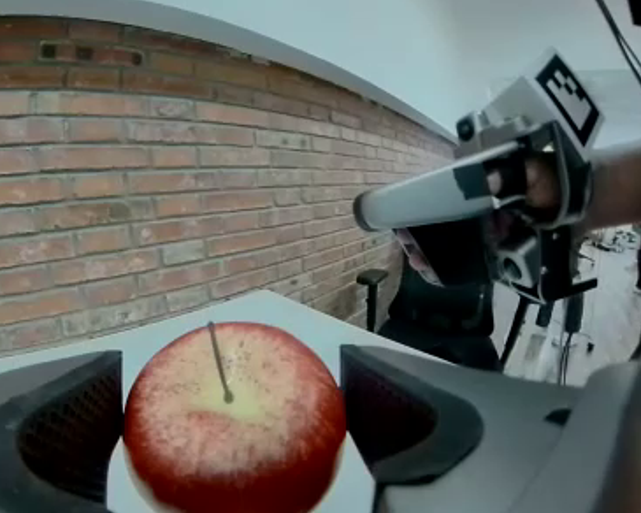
1. How far back from the lens is the spot at (146, 123), in inches?
17.0 inches
2. What is the distance between the camera and the spot at (90, 225), in inches?
15.0 inches
3. Check whether the camera can see an apple.
Yes
